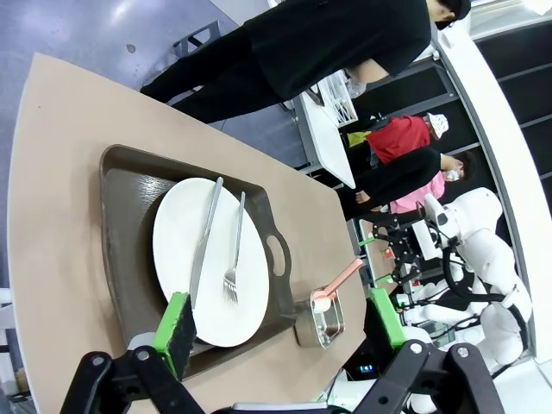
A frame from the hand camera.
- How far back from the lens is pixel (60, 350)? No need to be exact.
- It's 23 centimeters away.
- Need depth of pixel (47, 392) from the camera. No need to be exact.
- Looks like 20 centimeters.
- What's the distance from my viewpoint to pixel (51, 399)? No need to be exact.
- 20 centimeters.
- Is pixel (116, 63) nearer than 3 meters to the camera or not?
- Yes
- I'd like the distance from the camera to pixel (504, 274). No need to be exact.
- Approximately 52 centimeters.
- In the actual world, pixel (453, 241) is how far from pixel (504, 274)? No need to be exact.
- About 14 centimeters.
